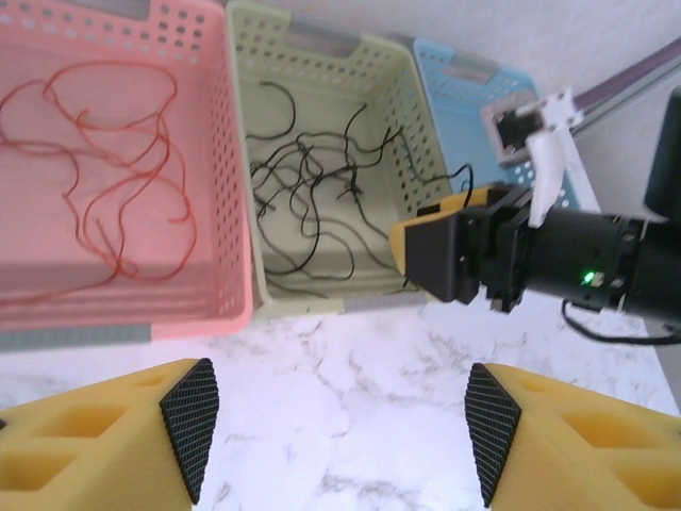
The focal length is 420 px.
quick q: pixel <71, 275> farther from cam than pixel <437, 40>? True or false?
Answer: false
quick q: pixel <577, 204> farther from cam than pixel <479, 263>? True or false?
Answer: true
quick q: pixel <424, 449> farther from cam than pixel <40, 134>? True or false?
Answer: true
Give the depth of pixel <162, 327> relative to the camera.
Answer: approximately 25.5 cm
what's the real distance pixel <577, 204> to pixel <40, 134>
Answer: approximately 56.7 cm
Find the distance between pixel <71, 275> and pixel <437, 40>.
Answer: approximately 49.5 cm
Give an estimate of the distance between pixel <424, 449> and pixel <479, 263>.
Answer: approximately 22.9 cm
